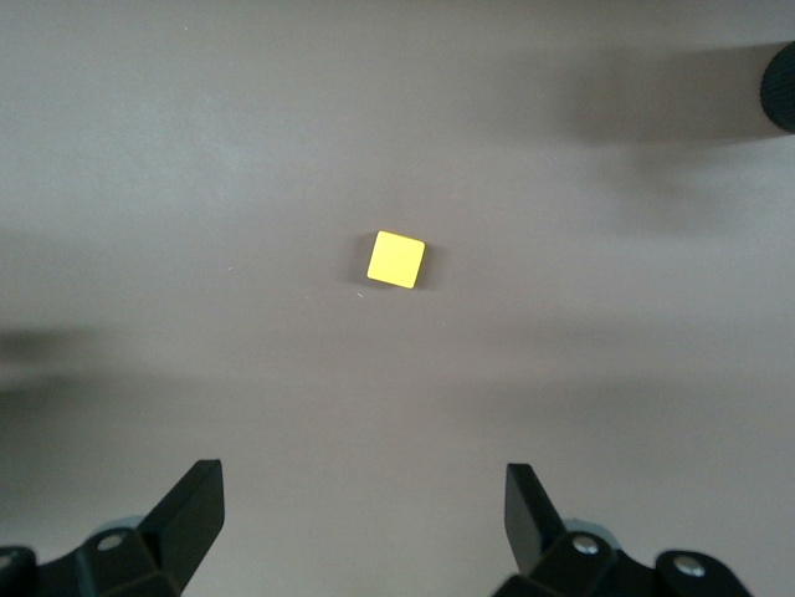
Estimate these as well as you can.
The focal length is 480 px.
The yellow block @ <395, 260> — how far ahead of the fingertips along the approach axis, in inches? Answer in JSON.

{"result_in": 13.5}

